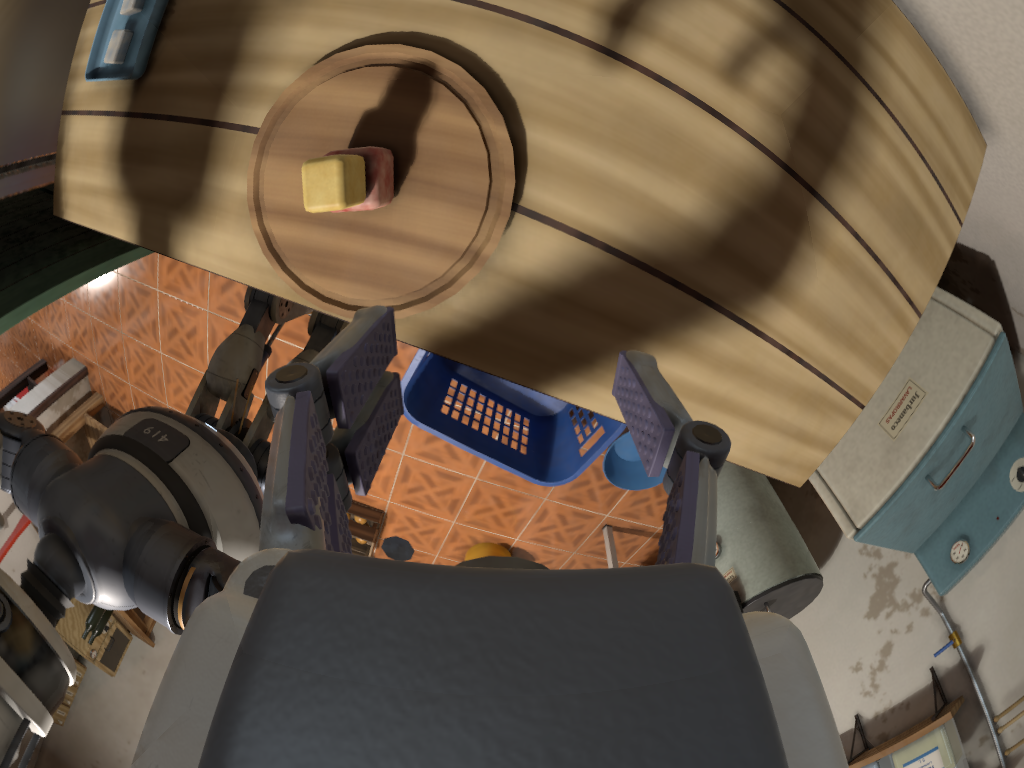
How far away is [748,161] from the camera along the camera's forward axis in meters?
0.258

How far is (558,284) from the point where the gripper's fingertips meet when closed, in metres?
0.211

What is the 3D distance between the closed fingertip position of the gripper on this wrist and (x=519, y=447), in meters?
1.093

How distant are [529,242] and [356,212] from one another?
0.461 feet

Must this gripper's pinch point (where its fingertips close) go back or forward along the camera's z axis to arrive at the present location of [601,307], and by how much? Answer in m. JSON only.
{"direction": "forward", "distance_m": 0.199}

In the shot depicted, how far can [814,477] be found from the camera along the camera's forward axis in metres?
0.680

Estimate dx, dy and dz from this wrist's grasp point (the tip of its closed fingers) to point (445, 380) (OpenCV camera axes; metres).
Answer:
(-0.205, -0.011, 1.092)

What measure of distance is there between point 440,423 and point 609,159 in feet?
3.003

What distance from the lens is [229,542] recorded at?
39.0cm

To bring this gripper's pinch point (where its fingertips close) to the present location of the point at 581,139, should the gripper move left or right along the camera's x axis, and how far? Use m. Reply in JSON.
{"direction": "right", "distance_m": 0.055}

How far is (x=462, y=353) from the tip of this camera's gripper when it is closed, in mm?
230

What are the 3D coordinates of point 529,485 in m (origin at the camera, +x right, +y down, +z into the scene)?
(0.069, 0.401, 1.537)

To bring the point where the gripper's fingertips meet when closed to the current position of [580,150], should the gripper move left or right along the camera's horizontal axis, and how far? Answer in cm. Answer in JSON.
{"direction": "right", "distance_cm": 5.4}

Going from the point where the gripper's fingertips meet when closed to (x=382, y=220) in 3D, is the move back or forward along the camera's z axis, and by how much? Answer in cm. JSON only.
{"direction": "forward", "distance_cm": 14.6}

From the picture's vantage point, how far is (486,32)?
216 millimetres

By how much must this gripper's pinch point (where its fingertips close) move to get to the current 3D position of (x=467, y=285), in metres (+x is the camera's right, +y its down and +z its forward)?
(-0.035, -0.083, 0.192)

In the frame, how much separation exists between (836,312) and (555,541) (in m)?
1.623

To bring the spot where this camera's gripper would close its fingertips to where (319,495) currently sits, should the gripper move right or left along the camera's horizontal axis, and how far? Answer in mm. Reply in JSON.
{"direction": "left", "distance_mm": 34}

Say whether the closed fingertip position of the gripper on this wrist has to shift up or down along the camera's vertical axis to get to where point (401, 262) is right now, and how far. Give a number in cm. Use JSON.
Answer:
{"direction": "up", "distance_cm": 9.7}

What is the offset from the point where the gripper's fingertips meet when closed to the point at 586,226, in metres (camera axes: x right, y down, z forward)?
(0.061, -0.126, 0.164)
